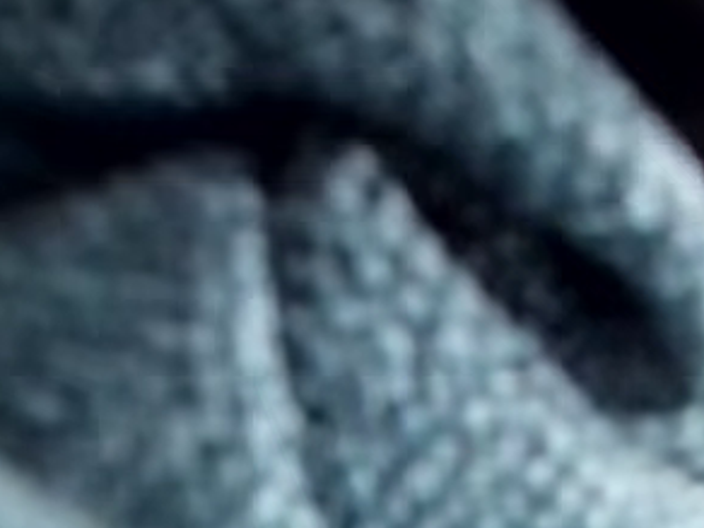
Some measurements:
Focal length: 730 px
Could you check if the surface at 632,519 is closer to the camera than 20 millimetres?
No.
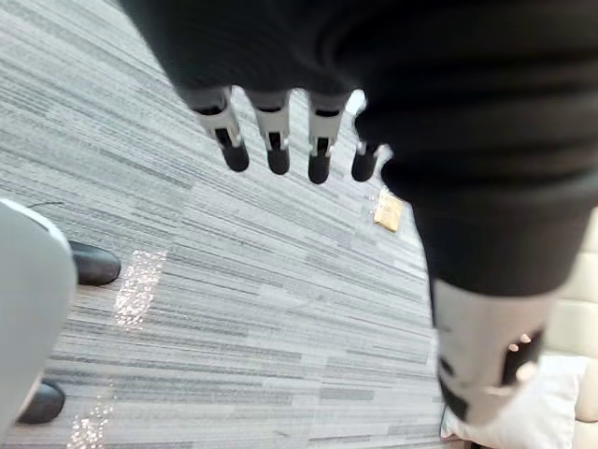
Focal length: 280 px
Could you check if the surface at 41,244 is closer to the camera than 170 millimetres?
No.
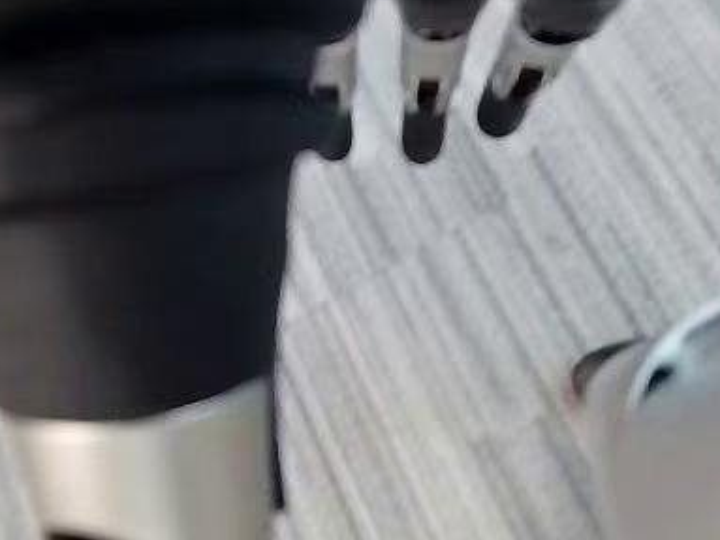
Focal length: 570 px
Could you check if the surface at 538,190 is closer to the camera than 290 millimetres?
No.
